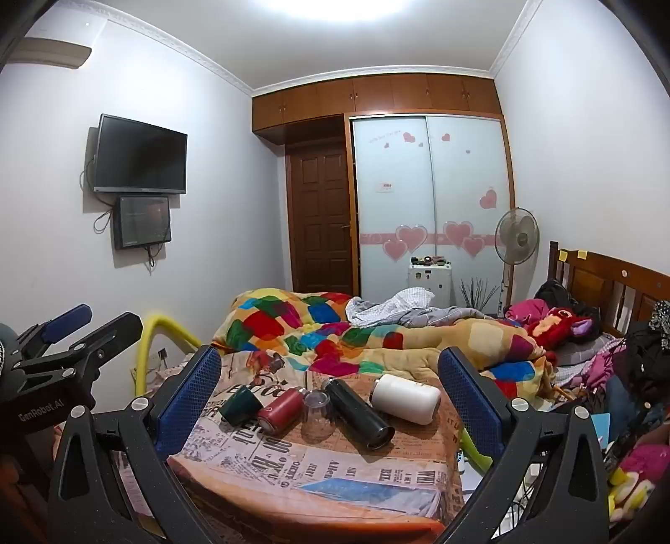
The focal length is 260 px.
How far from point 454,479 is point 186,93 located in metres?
2.434

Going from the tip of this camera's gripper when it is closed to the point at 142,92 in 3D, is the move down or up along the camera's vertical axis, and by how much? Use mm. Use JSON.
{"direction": "up", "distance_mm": 1211}

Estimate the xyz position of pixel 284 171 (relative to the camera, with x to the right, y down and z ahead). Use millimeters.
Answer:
(-526, -1321, 3031)

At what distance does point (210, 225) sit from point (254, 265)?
2.527ft

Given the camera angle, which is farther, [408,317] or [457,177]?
[457,177]

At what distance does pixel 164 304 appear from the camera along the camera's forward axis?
1434 mm

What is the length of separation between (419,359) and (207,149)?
2074 mm

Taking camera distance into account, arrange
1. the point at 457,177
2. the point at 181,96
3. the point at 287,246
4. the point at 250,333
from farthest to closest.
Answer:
the point at 287,246
the point at 457,177
the point at 181,96
the point at 250,333

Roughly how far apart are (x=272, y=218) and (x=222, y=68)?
5.955 feet

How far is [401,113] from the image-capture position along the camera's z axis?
6.445ft

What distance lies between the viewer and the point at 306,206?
3072mm

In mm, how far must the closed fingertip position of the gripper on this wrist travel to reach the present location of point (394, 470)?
391

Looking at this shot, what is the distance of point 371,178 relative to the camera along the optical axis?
2233mm

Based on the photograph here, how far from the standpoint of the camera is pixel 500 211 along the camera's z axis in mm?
1924

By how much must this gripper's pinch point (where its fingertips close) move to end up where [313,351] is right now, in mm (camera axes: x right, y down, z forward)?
(-56, 266, 889)

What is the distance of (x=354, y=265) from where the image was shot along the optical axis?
2403 mm

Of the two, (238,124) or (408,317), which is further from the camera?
(238,124)

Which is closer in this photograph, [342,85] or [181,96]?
[181,96]

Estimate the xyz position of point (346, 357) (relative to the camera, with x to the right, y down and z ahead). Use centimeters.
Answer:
(7.2, 29.6, 92.4)

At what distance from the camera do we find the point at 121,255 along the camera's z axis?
43.53 inches

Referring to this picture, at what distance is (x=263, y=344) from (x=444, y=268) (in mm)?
1510

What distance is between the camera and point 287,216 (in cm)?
314.7

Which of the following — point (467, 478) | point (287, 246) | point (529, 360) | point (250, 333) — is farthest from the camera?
point (287, 246)

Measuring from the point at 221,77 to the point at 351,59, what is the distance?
1.213 meters

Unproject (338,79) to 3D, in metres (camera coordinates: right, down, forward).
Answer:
(0.123, -1.963, 2.024)

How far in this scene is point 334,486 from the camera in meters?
0.331

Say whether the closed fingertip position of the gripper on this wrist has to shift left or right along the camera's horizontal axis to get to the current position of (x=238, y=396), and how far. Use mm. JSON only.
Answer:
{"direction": "left", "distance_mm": 192}
